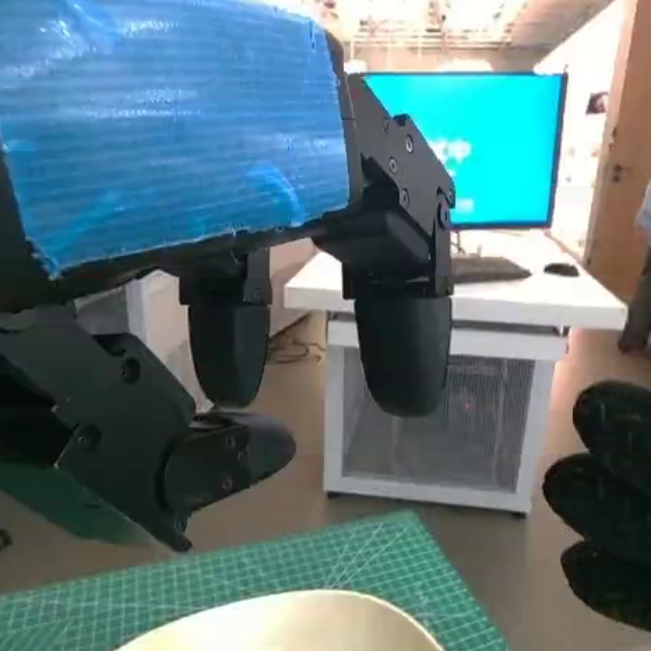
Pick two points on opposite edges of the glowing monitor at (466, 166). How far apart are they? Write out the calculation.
Real span ≈ 33.6 cm
Opposite edges: (465, 71), (468, 228)
Apparent span = √((468 − 465)² + (228 − 71)²) = 157 px
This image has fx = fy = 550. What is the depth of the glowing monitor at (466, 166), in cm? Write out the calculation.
Depth = focal length × real span / apparent span = 550 × 33.6 / 157 = 117.7 cm
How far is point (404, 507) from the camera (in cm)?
157.9
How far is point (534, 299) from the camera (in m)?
1.155
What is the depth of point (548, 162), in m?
1.217
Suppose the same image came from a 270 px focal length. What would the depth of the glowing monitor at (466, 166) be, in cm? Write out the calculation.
Depth = focal length × real span / apparent span = 270 × 33.6 / 157 = 57.8 cm
